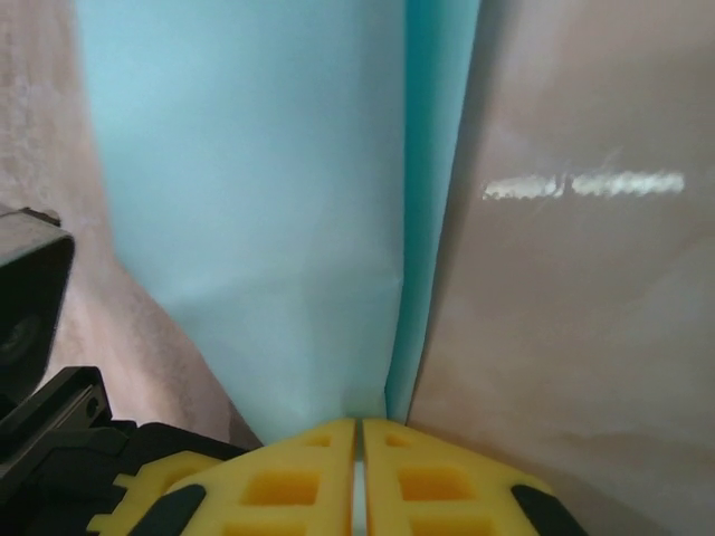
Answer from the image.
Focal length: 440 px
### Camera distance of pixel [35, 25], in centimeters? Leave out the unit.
18.7

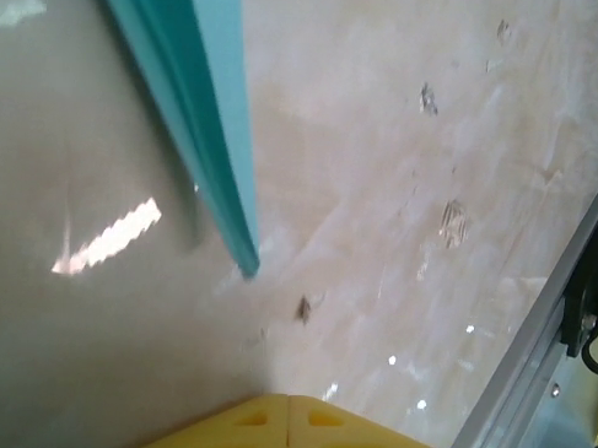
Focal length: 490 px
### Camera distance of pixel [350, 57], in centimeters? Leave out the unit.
9.1

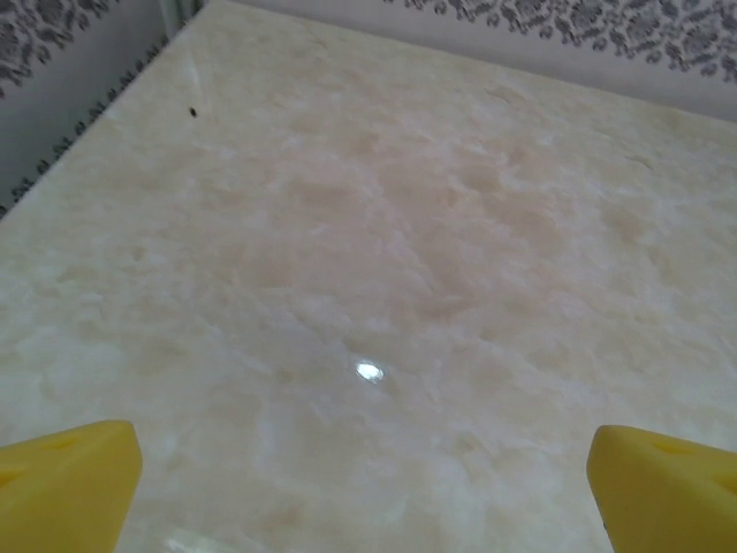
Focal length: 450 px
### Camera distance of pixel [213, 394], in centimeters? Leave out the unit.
28.1

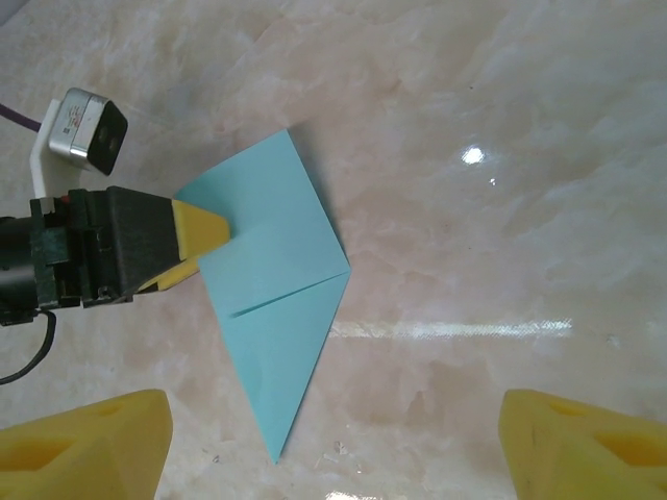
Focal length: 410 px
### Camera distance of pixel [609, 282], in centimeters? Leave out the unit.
18.0

